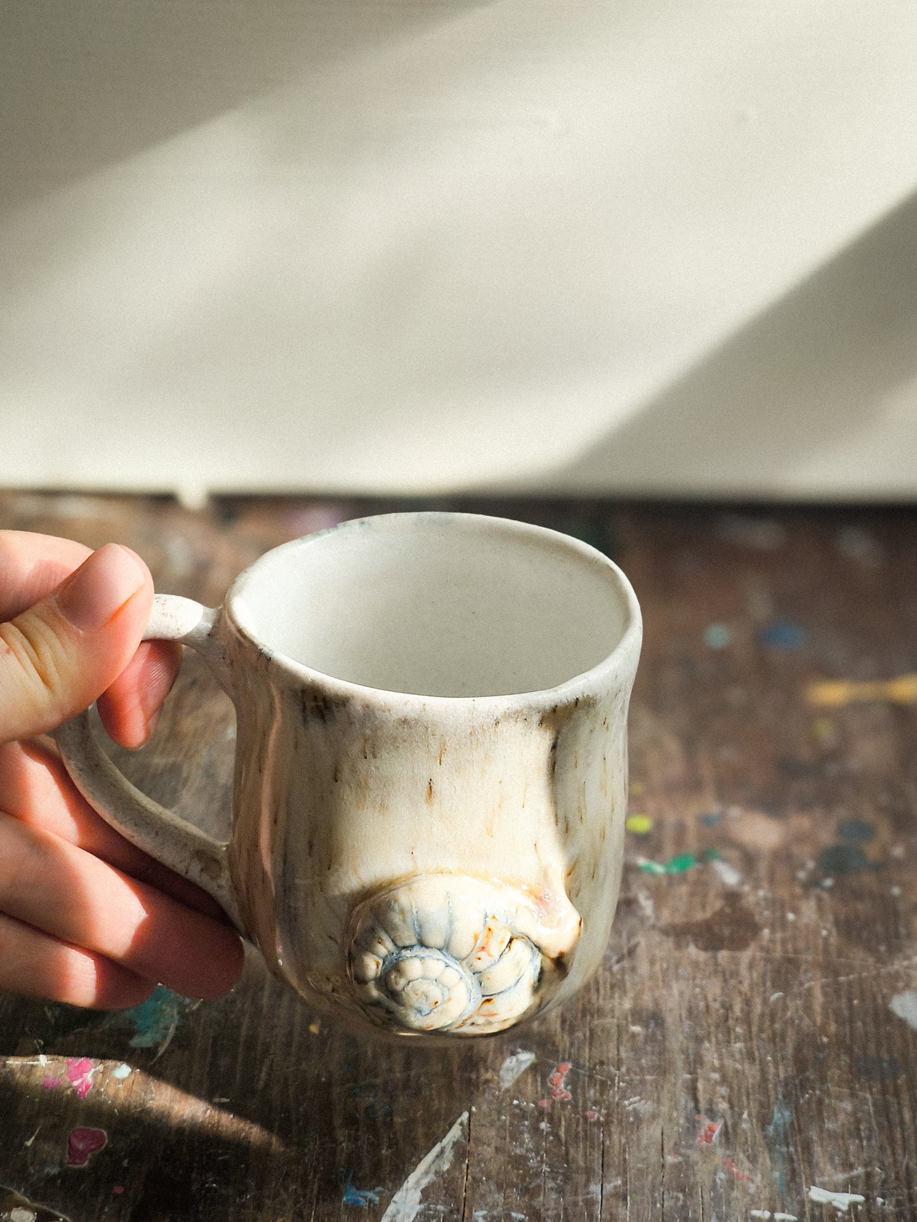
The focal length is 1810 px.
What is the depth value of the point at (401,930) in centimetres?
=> 34.2cm.
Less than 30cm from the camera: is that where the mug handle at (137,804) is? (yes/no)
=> No.
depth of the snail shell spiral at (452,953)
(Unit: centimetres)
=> 34.3cm.
